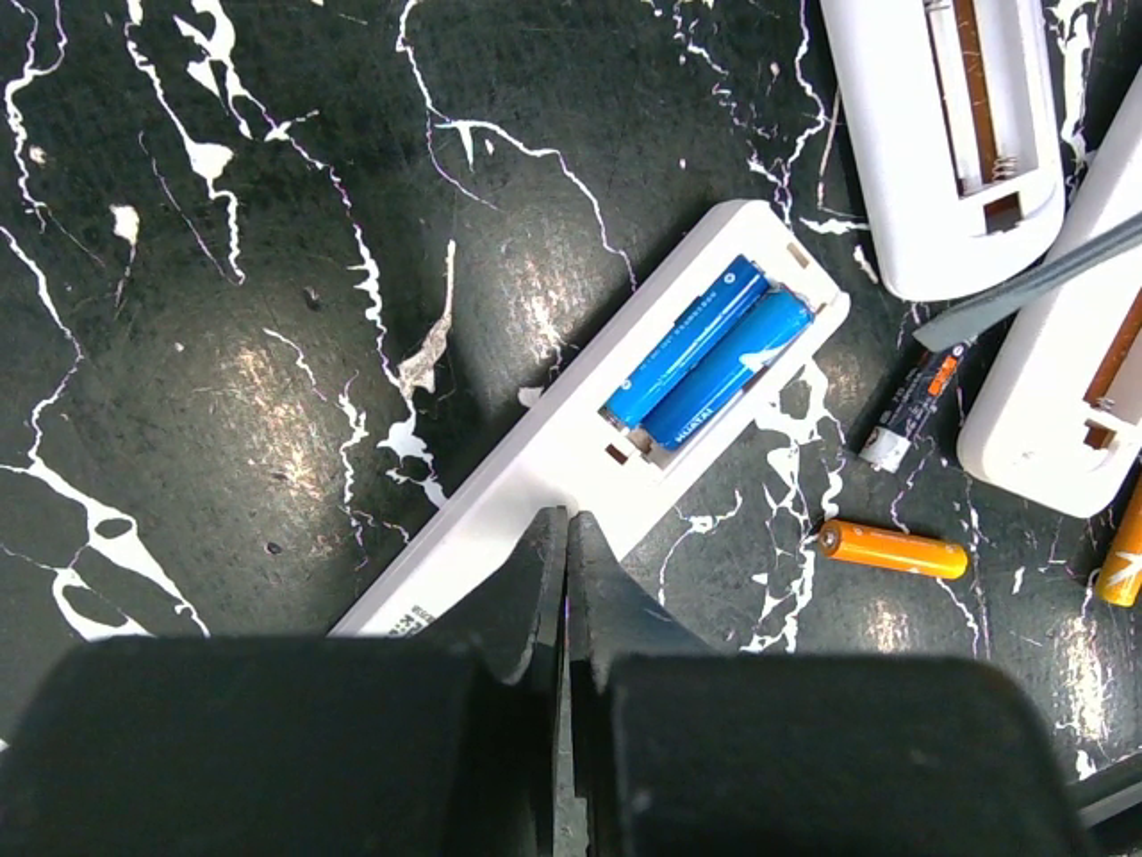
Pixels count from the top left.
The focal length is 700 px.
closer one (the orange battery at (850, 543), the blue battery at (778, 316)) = blue battery
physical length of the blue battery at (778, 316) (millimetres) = 42
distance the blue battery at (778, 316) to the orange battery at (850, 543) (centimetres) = 7.3
